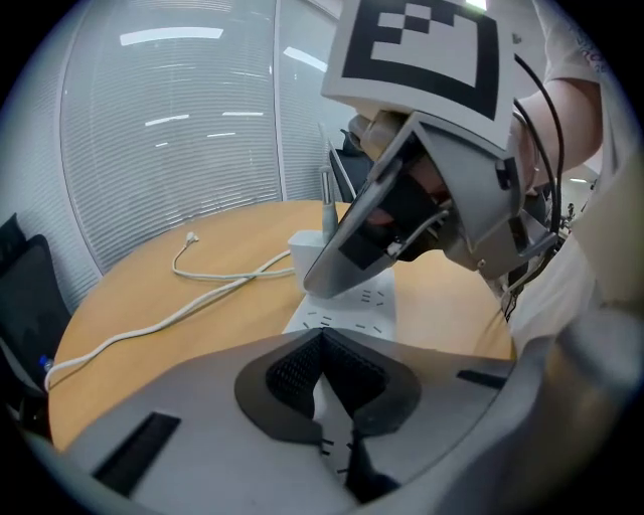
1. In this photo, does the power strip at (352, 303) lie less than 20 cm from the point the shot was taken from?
yes
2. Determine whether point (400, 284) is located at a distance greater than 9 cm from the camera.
yes
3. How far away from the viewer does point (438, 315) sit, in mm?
Its depth is about 140 mm.
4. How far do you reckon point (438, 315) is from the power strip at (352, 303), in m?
It's about 0.103 m.
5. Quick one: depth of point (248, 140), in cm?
It's roughly 62.1 cm from the lens.
